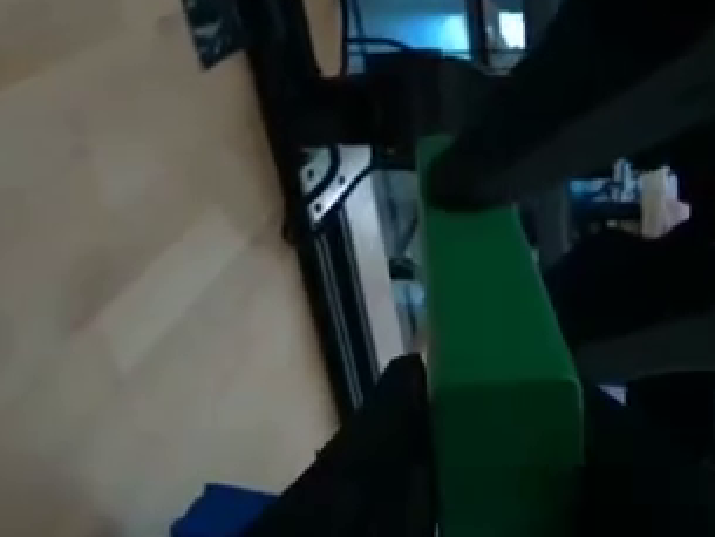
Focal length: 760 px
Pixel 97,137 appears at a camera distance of 16.9 inches.
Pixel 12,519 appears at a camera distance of 15.1 inches.
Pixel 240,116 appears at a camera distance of 22.3 inches.
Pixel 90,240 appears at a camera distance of 16.8 inches.
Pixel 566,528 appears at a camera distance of 3.2 inches.
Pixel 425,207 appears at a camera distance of 4.7 inches.
